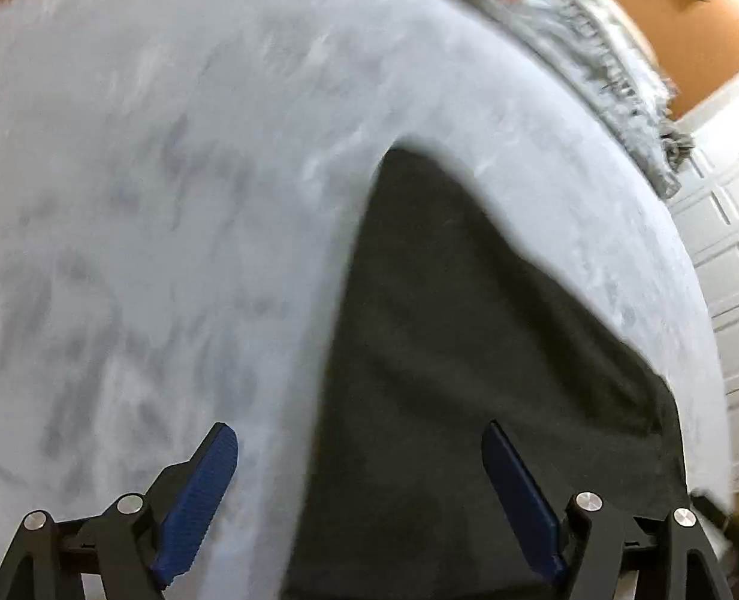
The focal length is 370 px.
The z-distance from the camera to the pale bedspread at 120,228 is 12.7 cm.
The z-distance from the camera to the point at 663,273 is 56.7 cm.
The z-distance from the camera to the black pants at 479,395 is 17.7 cm.
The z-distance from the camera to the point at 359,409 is 14.6 cm.
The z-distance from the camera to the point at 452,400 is 16.8 cm.
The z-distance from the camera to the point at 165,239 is 13.5 cm.
